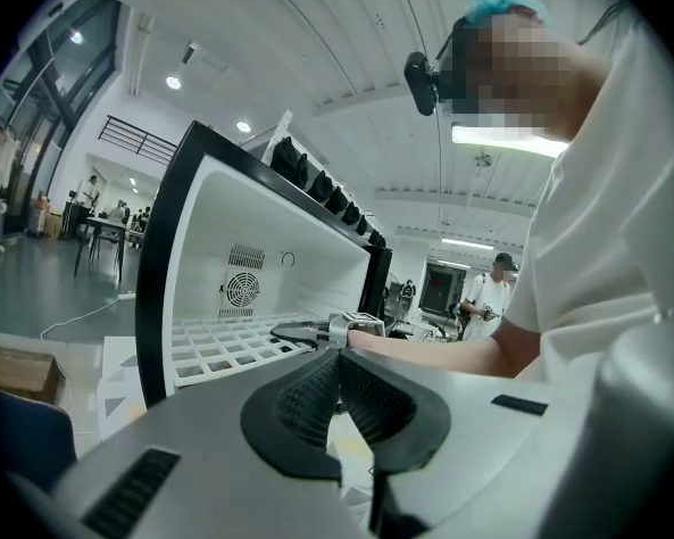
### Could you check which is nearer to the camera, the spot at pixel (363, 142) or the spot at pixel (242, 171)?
The spot at pixel (242, 171)

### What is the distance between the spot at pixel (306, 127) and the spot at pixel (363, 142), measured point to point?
Approximately 0.78 metres

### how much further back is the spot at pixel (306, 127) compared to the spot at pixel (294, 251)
Approximately 1.30 metres

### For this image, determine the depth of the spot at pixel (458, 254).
Approximately 3.73 metres

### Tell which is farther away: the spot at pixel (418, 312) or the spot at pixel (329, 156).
The spot at pixel (418, 312)

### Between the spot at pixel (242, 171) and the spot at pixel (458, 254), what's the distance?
Approximately 4.75 metres

